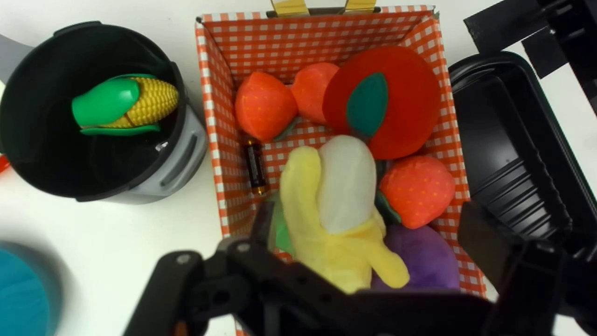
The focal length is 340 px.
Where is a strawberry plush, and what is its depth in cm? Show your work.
Pixel: (417, 187)
Edge pixels: (400, 159), (438, 216)
Size in the image = √((438 − 400)² + (216 − 159)²) = 69 px
Physical size ≈ 4.8 cm
Distance from the camera = focal length × physical size ÷ size in the image = 340 × 4.8 ÷ 69 = 23.7 cm
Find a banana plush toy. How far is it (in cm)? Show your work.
Pixel: (336, 227)
Edge pixels: (289, 236), (375, 209)
Size in the image = √((375 − 289)² + (236 − 209)²) = 90 px
Physical size ≈ 5.6 cm
Distance from the camera = focal length × physical size ÷ size in the image = 340 × 5.6 ÷ 90 = 21.2 cm
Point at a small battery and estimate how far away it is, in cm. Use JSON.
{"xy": [252, 146], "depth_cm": 29.8}
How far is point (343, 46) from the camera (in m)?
0.275
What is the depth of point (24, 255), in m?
0.269
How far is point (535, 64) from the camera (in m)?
0.398
